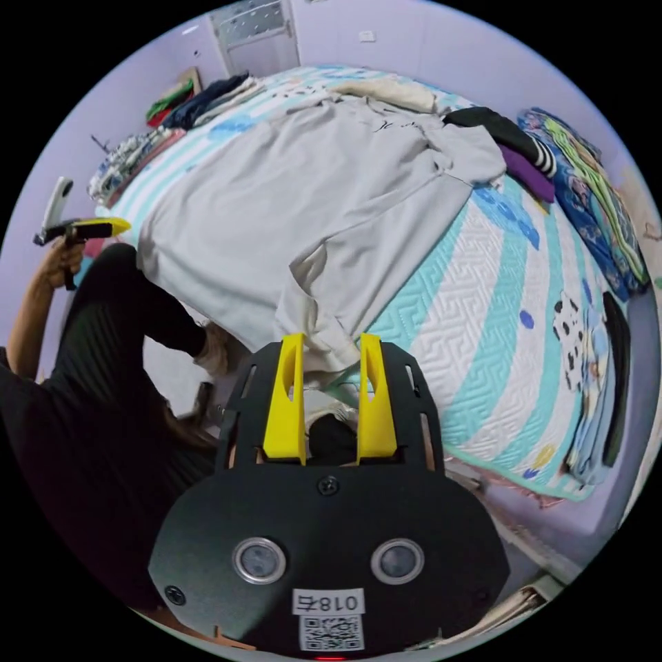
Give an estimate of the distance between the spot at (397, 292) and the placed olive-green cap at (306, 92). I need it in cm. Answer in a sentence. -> I can't tell, because I don't see any placed olive-green cap.
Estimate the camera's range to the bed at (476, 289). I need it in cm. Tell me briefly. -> Looks like 21.7 cm.
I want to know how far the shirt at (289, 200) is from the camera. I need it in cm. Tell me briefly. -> 24.1 cm from the camera.
